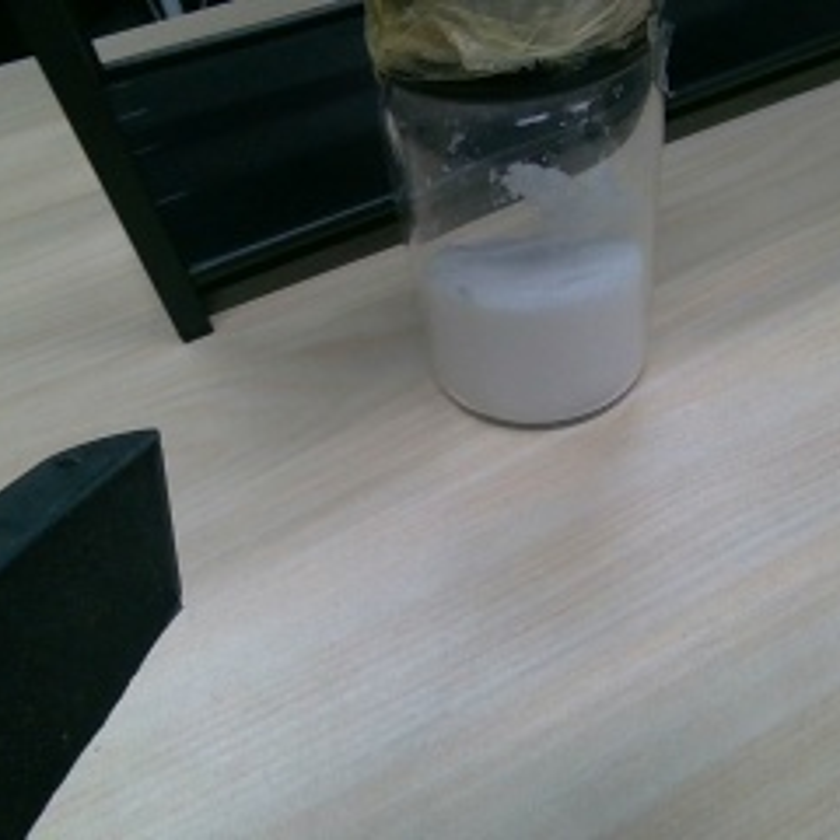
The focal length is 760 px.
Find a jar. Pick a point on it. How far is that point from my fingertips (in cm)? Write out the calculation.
Where the fingertips would meet: at (537, 471), depth: about 11.4 cm
Jar: at (526, 148), depth: about 20.8 cm
Ahead = object depth - fingertip depth = 20.8 - 11.4 = 9.4 cm
Right of the fingertips: about 0.5 cm
Down from the fingertips: about -8.2 cm
Distance = sqrt(ahead^2 + right^2 + down^2) = sqrt(9.4^2 + 0.5^2 + (-8.2)^2) = 12.5 cm
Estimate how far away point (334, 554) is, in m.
0.24
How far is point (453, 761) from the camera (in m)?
0.20
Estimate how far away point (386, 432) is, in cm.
27.1
